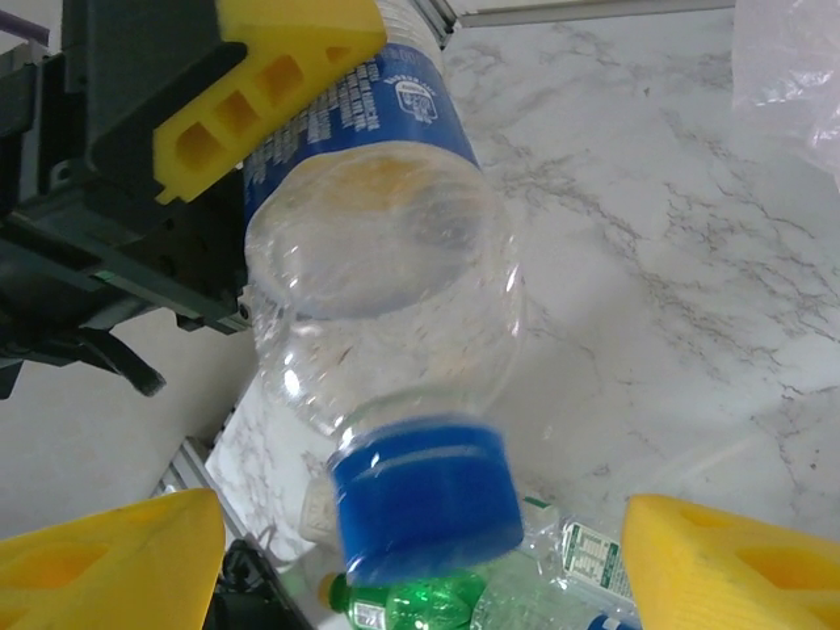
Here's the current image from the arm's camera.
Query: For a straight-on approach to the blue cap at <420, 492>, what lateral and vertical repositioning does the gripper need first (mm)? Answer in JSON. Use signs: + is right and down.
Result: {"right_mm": 0, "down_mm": -8}
